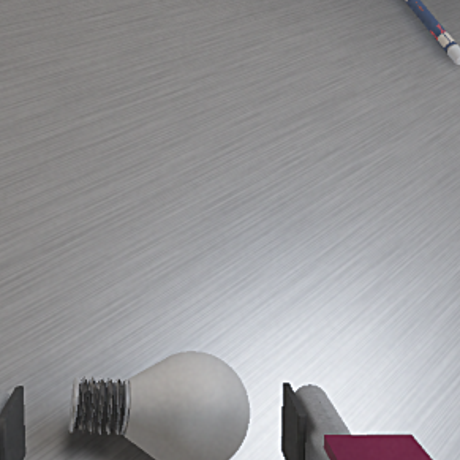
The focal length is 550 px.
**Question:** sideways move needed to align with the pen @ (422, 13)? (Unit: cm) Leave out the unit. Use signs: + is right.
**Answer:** 20.4

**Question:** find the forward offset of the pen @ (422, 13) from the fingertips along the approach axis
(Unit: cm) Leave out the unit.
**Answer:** 28.3

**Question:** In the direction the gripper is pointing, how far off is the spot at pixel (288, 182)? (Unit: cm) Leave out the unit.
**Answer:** 12.9

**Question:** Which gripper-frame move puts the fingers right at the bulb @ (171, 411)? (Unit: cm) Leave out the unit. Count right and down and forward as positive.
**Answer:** [0.5, 0.0, 0.3]

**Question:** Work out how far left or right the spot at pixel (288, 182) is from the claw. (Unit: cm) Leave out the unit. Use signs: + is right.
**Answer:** 6.7

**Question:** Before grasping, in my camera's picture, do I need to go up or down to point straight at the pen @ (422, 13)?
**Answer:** up

